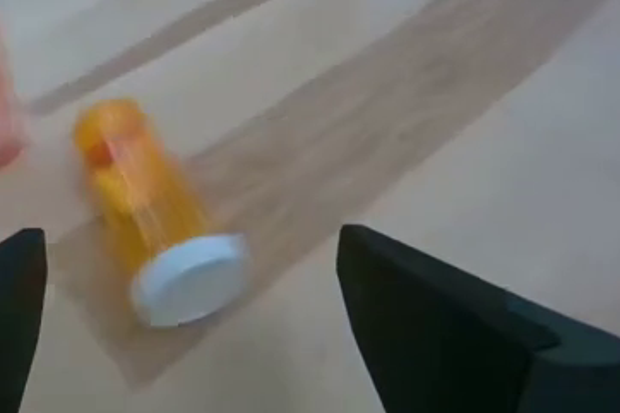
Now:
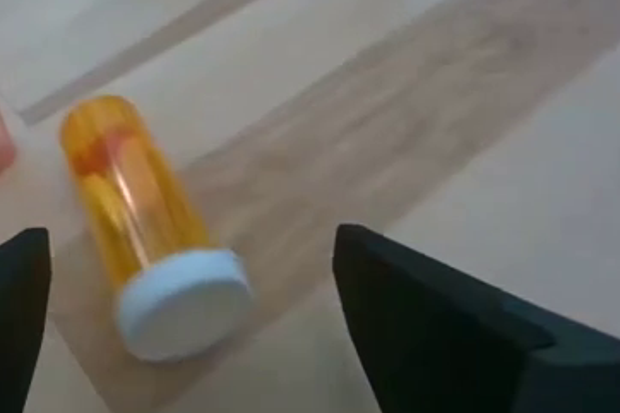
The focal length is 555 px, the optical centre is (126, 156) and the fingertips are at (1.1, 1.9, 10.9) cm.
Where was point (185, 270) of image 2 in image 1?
[191, 253]
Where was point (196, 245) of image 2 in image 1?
[200, 234]
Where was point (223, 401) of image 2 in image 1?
[224, 362]
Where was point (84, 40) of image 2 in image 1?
[83, 40]
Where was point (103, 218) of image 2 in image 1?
[114, 206]
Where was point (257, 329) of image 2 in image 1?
[250, 299]
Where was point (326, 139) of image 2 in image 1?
[300, 143]
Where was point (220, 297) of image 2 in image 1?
[222, 274]
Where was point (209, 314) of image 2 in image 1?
[213, 287]
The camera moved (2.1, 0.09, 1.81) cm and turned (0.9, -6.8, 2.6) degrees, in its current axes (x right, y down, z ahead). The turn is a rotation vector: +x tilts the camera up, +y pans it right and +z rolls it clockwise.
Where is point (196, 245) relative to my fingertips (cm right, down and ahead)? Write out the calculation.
In image 1: (200, 234)
Lens distortion: small
Corrected for the turn = (200, 234) rotated by (-0.9, 6.8, -2.6) degrees = (272, 240)
Disparity in x = 272 - 196 = 76 px
Pixels from centre = 272 - 126 = 146 px
Depth = (focal length · move right - pixels from centre · move ahead) / disparity = (555 · 2.1 - 146 · 1.81) / 76 = (1165.5 - 264.26) / 76 = 901.24 / 76 = 11.9 cm
Right of the camera = (x - centre x) · depth / focal length = (196 - 126) · 11.9 / 555 = 1.5 cm
Down from the camera = (y - centre y) · depth / focal length = (245 - 156) · 11.9 / 555 = 1.9 cm
From the fingertips = (right, down, depth) - fingertips = (1.5, 1.9, 11.9) - (1.1, 1.9, 10.9) = (0.4, 0.0, 1.0) cm
Between the fingers? maybe
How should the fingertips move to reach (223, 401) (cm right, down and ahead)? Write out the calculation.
In image 1: (224, 362)
Lens distortion: small
Corrected for the turn = (224, 362) rotated by (-0.9, 6.8, -2.6) degrees = (304, 372)
Disparity in x = 304 - 223 = 81 px
Pixels from centre = 304 - 126 = 178 px
Depth = (focal length · move right - pixels from centre · move ahead) / disparity = (555 · 2.1 - 178 · 1.81) / 81 = (1165.5 - 322.18) / 81 = 843.32 / 81 = 10.4 cm
Right of the camera = (x - centre x) · depth / focal length = (223 - 126) · 10.4 / 555 = 1.8 cm
Down from the camera = (y - centre y) · depth / focal length = (401 - 156) · 10.4 / 555 = 4.6 cm
From the fingertips = (right, down, depth) - fingertips = (1.8, 4.6, 10.4) - (1.1, 1.9, 10.9) = (0.7, 2.7, -0.5) cm
Between the fingers? no
